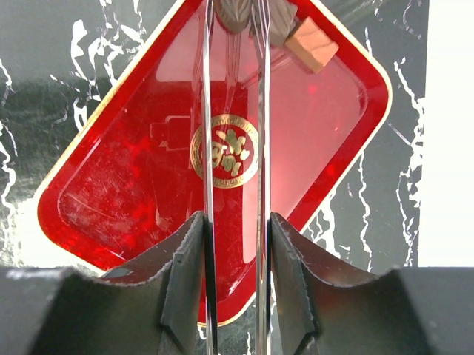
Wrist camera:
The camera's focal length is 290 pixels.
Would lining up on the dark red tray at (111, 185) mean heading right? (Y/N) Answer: N
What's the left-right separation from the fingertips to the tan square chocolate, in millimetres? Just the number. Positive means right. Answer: 53
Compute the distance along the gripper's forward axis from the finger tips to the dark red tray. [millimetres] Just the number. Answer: 49
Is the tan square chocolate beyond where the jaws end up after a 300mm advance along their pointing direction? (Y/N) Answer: N
